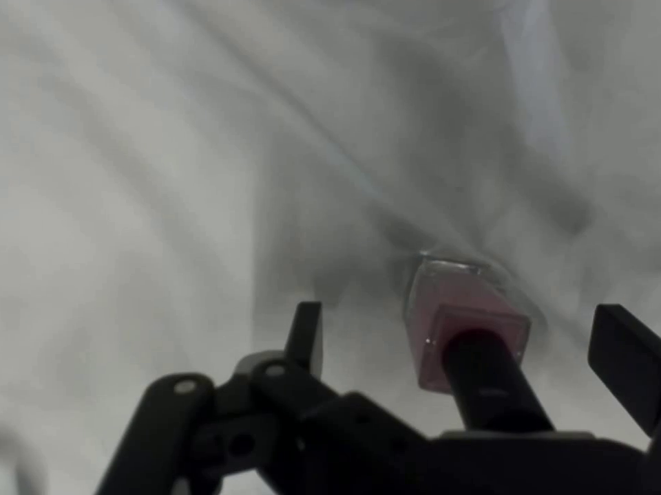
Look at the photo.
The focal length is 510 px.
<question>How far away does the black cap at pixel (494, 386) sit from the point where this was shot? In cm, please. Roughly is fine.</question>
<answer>Estimated at 11 cm.</answer>
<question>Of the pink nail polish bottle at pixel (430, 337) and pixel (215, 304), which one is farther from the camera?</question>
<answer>Pixel (215, 304) is more distant.</answer>
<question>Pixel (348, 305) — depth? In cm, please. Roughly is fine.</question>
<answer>It's roughly 18 cm from the lens.</answer>
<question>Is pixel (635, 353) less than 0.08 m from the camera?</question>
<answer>No</answer>
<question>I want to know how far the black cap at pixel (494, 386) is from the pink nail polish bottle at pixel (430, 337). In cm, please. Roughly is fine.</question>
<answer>About 3 cm, straight-line.</answer>
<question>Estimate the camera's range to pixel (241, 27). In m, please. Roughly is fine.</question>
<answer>0.15 m, roughly.</answer>
